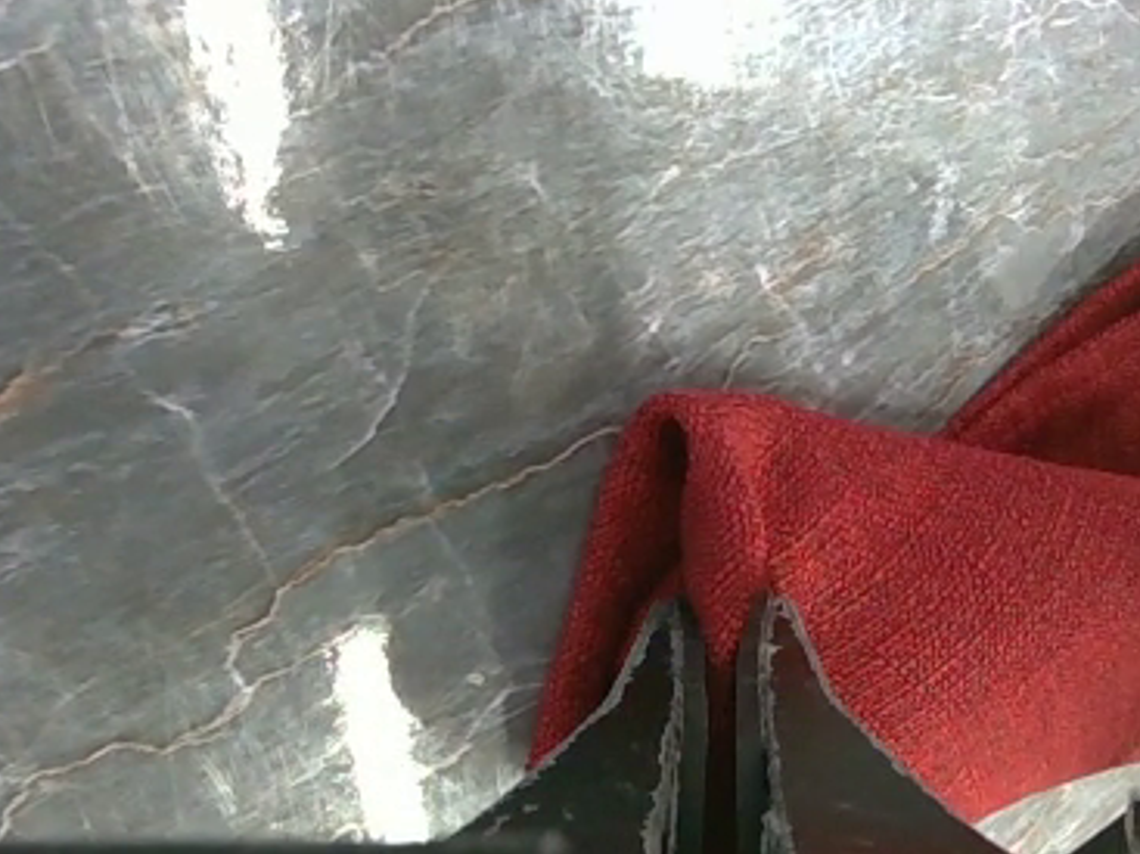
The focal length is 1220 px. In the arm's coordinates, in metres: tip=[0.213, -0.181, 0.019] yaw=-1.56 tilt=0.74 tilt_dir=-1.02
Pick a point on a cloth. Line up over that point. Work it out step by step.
Cloth: at (1073, 585)
Where the gripper would land: (658, 571)
Error right in the picture ≈ 0.052 m
Error up in the picture ≈ -0.011 m
Picture right, in the arm's axes = (cos(yaw), sin(yaw)) = (cos(-1.56), sin(-1.56)) = (0.011, -1.000)
Picture up, in the arm's axes = (-sin(yaw), cos(yaw)) = (1.000, 0.011)
Move = error right * picture right + error up * picture up = 0.052 * (0.011, -1.000) + (-0.011) * (1.000, 0.011) = (-0.010, -0.052) m
Target = tip + move = (0.213, -0.181) + (-0.010, -0.052) = (0.203, -0.233) m
Length of the move = sqrt((-0.010)^2 + (-0.052)^2) = 0.053 m
Lined up before the move (within 0.02 m)? 0.053 >= 0.02, so no
